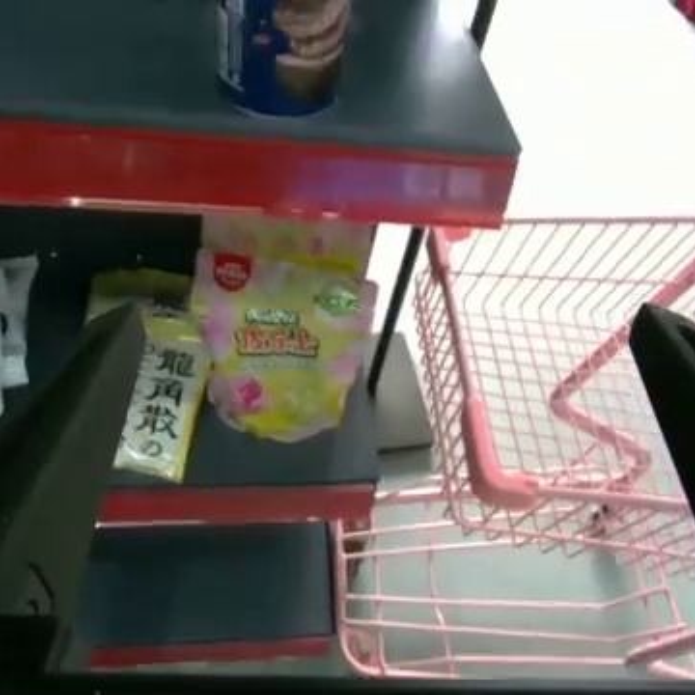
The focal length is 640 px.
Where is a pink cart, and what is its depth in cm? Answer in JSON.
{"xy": [524, 568], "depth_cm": 114.8}
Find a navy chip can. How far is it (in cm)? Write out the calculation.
Position in the image: (280, 35)
Edges: (219, 57), (340, 57)
Size in the image = 340 − 219 = 121 px
Physical size ≈ 6.0 cm
Depth = focal length × physical size ÷ size in the image = 640 × 6.0 ÷ 121 = 31.7 cm
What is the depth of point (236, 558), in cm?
99.8
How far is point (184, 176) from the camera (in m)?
0.326
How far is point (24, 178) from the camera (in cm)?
31.7
